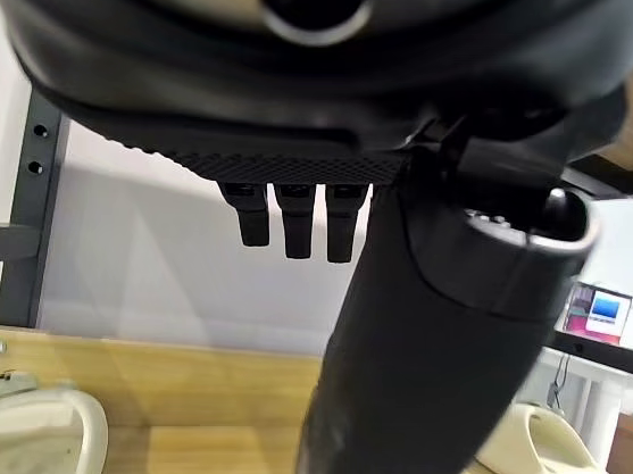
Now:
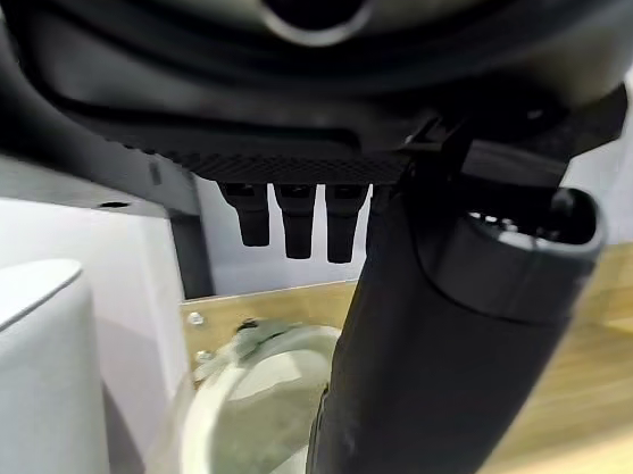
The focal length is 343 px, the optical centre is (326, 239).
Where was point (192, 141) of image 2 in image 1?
on the gripper
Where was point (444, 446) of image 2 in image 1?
on the gripper
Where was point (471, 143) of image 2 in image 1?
on the gripper
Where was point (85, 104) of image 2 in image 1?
on the gripper
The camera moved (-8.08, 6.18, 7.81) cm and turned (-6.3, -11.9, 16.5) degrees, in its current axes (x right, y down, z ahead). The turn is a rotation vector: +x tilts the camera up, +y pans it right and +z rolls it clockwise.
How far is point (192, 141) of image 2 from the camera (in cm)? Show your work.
In image 1: it moves with the camera, so can't triangulate
Depth ~ 6.0 cm
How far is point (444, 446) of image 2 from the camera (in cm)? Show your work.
In image 1: it moves with the camera, so can't triangulate
Depth ~ 6.9 cm
